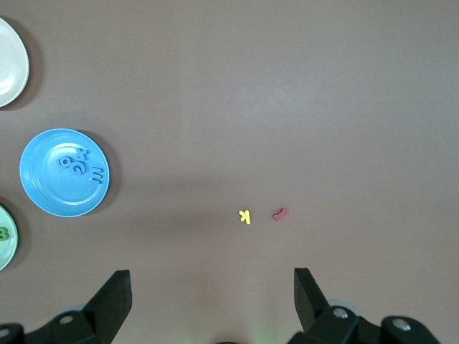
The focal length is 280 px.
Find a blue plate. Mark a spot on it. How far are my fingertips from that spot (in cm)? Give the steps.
Where the fingertips would meet: pixel (212, 274), depth ≈ 16.4 cm
Blue plate: pixel (64, 172), depth ≈ 62.1 cm
Ahead = object depth - fingertip depth = 62.1 - 16.4 = 45.7 cm
Right of the fingertips ≈ -36.4 cm
Down from the fingertips ≈ -6.2 cm
Distance = sqrt(ahead^2 + right^2 + down^2) = sqrt(45.7^2 + (-36.4)^2 + (-6.2)^2) = 58.8 cm
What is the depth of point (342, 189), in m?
0.64
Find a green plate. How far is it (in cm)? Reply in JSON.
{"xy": [8, 231], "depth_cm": 63.5}
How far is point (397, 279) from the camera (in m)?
0.67
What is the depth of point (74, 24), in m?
0.59
